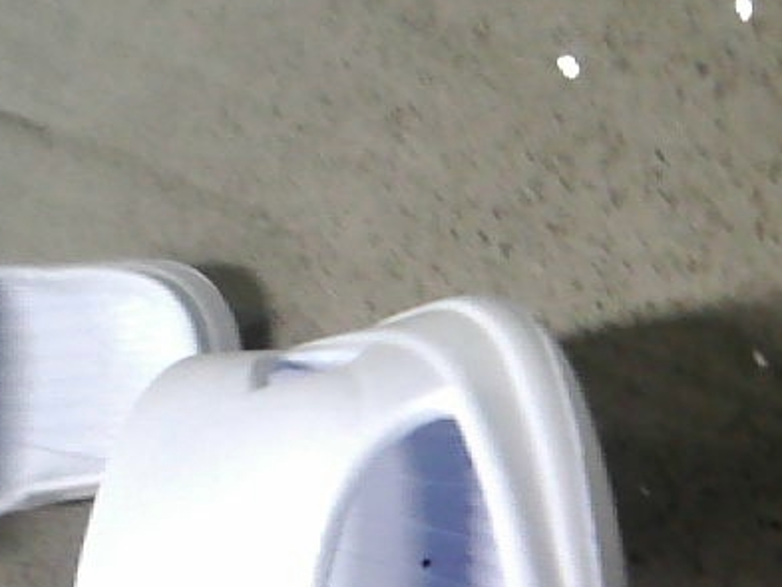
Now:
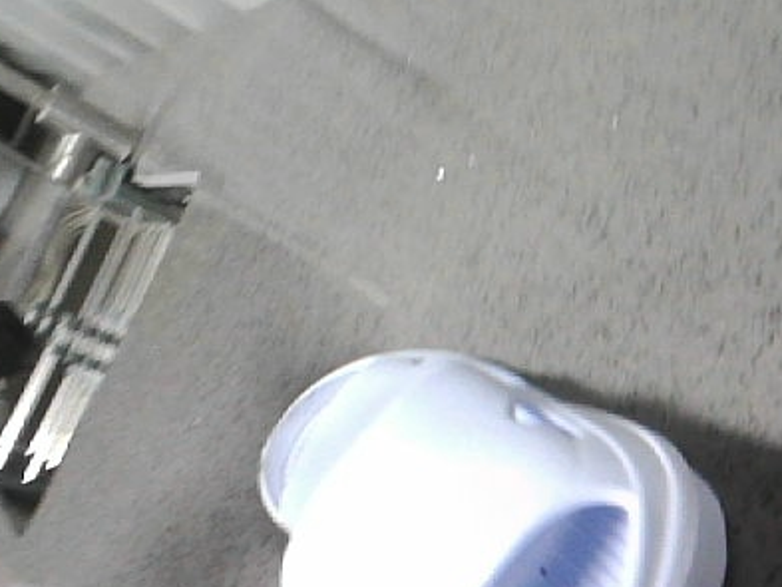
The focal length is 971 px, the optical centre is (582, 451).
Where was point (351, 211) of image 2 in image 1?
[13, 236]
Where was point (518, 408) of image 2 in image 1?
moved
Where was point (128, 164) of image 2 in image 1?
out of view
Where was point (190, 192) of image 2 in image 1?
out of view
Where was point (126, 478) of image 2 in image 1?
out of view
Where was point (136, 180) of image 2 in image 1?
out of view
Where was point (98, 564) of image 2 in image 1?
out of view
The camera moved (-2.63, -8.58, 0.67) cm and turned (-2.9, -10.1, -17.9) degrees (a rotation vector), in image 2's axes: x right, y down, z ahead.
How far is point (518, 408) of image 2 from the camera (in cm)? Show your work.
In image 1: it moved, so can't triangulate
Depth by eye ~ 25.8 cm
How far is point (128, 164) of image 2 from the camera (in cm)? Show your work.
In image 1: out of view, so can't triangulate
Depth by eye ~ 104.5 cm
